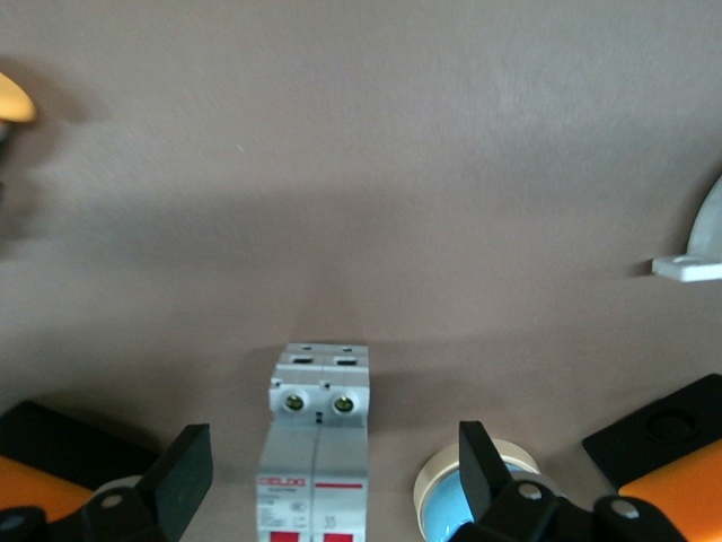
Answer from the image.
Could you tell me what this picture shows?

A robot or hand-held gripper with black and orange fingers is over a plain greyish-brown surface, with a white circuit breaker, a roll of tape and a couple of partly visible objects around it.

the depth at the spot at pixel 449,182?

around 175 millimetres

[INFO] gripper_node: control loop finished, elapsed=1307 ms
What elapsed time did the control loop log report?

1307 ms

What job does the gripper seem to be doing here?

It seems to be getting ready to pick up an object from the surface.

which one is more distant the spot at pixel 232,302 or the circuit breaker seen at 317,452

the spot at pixel 232,302

How far is the circuit breaker seen at 317,452 from the spot at pixel 449,182?

around 112 millimetres

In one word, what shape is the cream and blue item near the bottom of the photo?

Round

